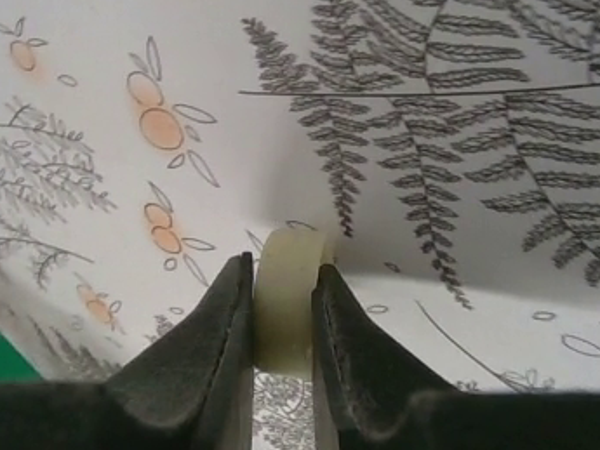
What's the range from the camera to the spot at pixel column 331, row 176, in cm? Digits only. -> 13.8
Depth of the spot at pixel column 129, row 141 from the viewer, in cm? Digits only. -> 16.5
What is the depth value of the spot at pixel column 562, row 181, in cm? Digits only. -> 11.2
In this picture, how far from the camera is the spot at pixel column 425, row 348, in cm? Digits only. -> 15.5
what is distance of the spot at pixel column 237, row 68 to the camera
In cm, please. Digits only. -> 13.3
Let me know the depth of the spot at pixel column 202, row 310. In cm, please. Digits only. -> 11.1
How far would I have to move to get from the spot at pixel column 331, row 176 to the spot at pixel column 237, row 68 in a straight line, in cm? Digits only. -> 2.8
